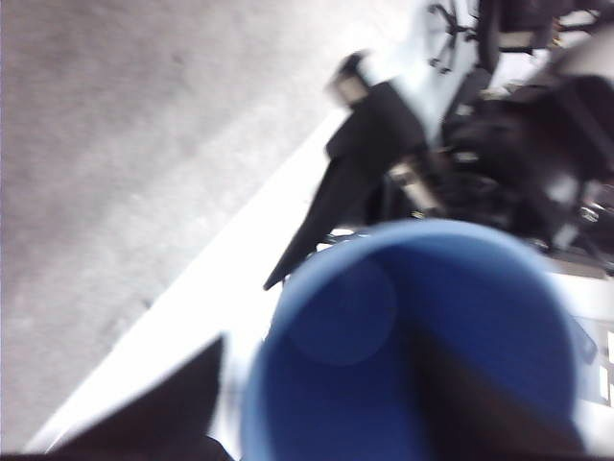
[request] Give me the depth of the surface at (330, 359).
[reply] 17.1cm
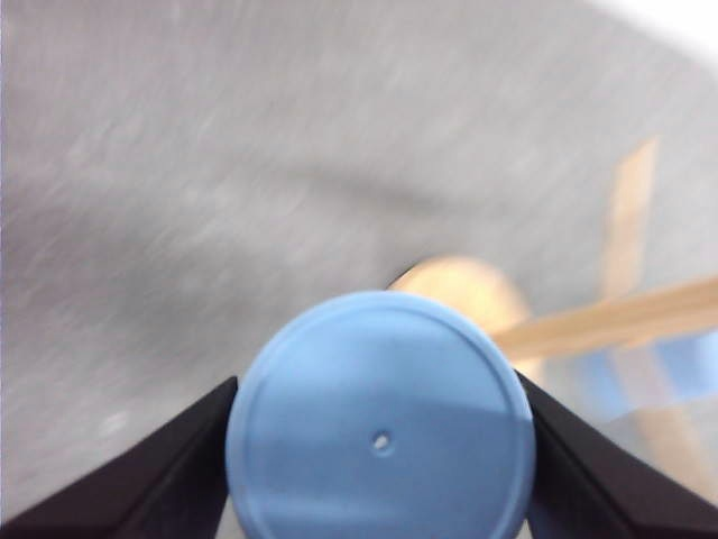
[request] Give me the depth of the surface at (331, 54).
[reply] 42.9cm
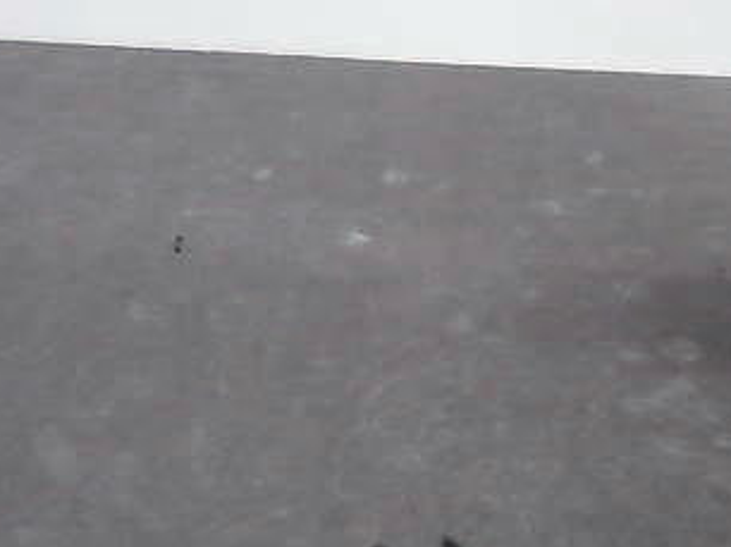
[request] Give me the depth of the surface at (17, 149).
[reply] 55.6cm
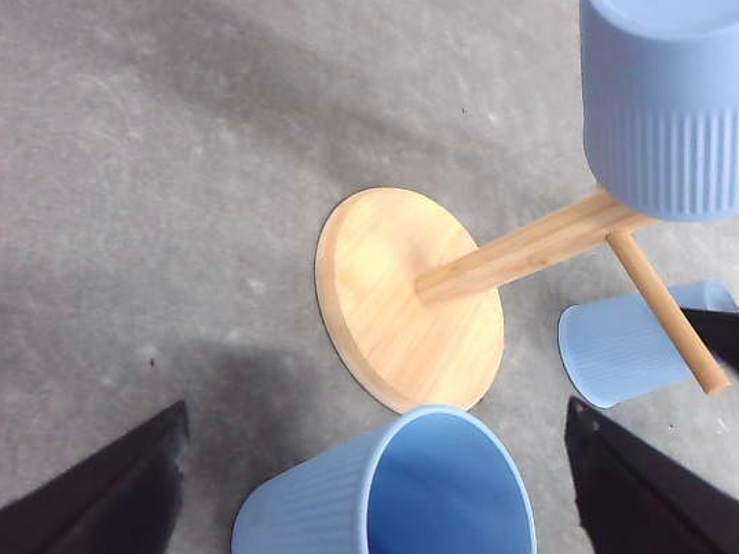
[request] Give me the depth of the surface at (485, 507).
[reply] 25.0cm
